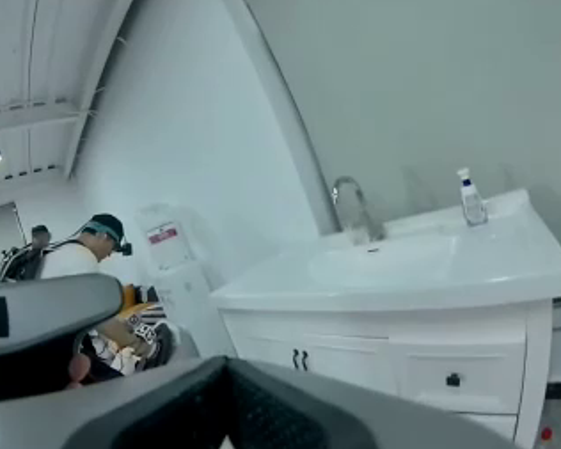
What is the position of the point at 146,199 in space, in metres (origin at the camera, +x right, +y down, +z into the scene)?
(-1.123, -0.216, 2.077)

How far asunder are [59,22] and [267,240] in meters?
2.176

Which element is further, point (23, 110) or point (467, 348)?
point (23, 110)

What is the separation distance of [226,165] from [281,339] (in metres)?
0.942

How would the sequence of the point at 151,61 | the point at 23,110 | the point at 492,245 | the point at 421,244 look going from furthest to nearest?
1. the point at 23,110
2. the point at 151,61
3. the point at 421,244
4. the point at 492,245

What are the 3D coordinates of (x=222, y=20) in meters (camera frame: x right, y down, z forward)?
(-0.256, -1.010, 1.120)

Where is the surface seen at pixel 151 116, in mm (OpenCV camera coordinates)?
(-897, -783, 1697)

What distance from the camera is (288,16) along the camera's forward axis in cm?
109.3

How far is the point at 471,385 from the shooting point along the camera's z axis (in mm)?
478

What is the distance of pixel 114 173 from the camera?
2.377 meters

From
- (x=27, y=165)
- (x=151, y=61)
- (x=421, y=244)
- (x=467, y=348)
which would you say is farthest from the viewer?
(x=27, y=165)

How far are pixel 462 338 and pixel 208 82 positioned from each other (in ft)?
4.861

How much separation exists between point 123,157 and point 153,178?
0.577 meters

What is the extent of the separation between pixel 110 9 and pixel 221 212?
1693 millimetres

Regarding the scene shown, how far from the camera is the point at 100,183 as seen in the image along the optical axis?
275.3cm

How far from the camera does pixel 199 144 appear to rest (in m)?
1.475

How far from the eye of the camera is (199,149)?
1488 mm

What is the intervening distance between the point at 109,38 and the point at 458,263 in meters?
2.429

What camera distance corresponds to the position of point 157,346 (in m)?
1.338

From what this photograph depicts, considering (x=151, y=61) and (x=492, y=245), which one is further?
(x=151, y=61)

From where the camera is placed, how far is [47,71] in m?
1.637

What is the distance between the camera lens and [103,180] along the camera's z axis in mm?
2627
